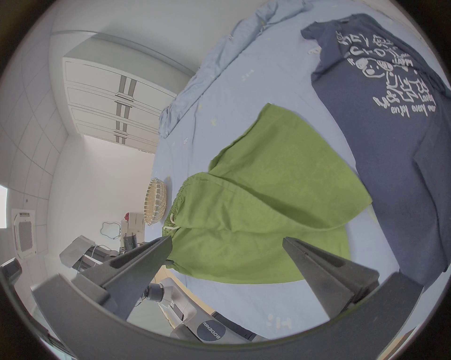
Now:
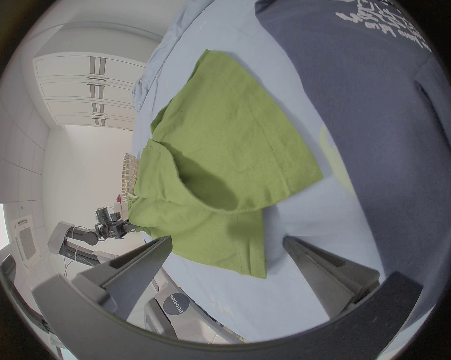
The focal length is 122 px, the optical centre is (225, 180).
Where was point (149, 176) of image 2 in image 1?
[207, 208]
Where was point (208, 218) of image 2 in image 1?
hidden
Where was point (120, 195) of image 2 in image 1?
[128, 214]
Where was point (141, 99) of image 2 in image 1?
[170, 126]
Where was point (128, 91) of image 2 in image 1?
[153, 117]
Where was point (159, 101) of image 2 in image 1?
[204, 136]
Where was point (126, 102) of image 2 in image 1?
[149, 126]
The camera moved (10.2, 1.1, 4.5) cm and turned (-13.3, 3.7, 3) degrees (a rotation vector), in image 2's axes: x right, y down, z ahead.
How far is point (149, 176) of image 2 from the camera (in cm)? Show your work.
Same point in image 1: (207, 208)
Lens distortion: too large to triangulate
Depth by eye ≈ 22.7 cm
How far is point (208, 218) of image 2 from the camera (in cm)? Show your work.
Same point in image 1: hidden, so can't triangulate
Depth by eye ≈ 12.5 cm
